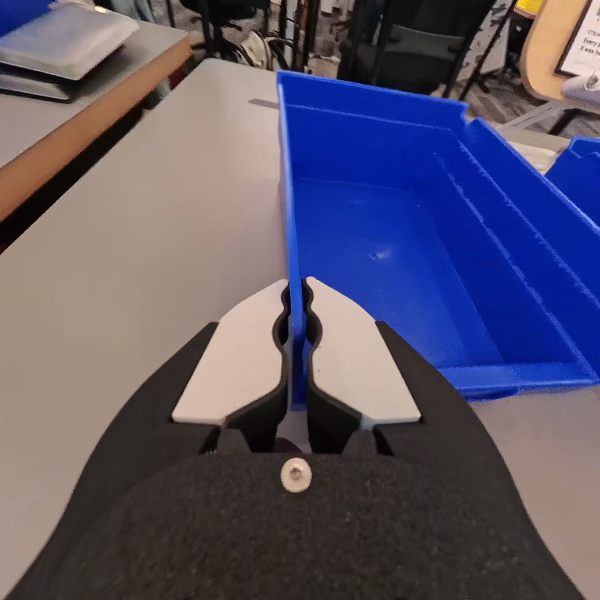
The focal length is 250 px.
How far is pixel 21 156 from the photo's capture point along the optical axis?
237 millimetres

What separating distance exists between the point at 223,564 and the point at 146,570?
12 mm

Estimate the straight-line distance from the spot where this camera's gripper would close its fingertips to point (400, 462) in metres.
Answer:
0.104

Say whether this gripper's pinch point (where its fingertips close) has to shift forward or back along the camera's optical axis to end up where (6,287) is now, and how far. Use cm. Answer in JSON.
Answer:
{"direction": "forward", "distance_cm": 4.9}

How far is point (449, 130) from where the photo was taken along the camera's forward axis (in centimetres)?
28.3

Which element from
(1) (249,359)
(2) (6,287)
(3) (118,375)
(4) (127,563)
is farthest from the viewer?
(2) (6,287)

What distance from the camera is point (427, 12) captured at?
1.064m

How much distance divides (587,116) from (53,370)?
5588 millimetres

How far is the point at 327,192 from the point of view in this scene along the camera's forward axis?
1.049 feet

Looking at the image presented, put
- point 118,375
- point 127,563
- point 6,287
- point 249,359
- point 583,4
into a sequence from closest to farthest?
1. point 127,563
2. point 249,359
3. point 118,375
4. point 6,287
5. point 583,4

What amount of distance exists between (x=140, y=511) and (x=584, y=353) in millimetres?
249

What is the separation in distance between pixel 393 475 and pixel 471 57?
2656mm

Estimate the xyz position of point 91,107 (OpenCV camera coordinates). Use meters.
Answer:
(-0.252, -0.232, 0.304)

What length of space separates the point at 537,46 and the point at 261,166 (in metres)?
0.344

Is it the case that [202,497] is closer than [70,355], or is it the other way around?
[202,497]

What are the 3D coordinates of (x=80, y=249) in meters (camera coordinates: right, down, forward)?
(-0.192, -0.044, 0.221)

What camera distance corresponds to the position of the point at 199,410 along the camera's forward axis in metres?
0.065

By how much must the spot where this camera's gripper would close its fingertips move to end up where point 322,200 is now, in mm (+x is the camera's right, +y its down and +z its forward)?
(29, -113, 167)

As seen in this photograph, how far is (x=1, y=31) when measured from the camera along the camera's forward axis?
32.2 cm

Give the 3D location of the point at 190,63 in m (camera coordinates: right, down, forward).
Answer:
(-0.967, -2.094, 2.230)

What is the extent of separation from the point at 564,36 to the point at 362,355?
18.29 inches

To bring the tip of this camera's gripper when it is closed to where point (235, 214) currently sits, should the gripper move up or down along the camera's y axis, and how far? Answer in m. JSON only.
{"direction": "up", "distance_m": 0.084}

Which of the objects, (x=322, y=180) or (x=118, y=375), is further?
(x=322, y=180)

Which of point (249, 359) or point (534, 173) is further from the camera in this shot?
point (534, 173)

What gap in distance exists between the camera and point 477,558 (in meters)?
0.039

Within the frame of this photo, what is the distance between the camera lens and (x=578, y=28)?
0.277m

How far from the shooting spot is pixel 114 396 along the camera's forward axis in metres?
0.163
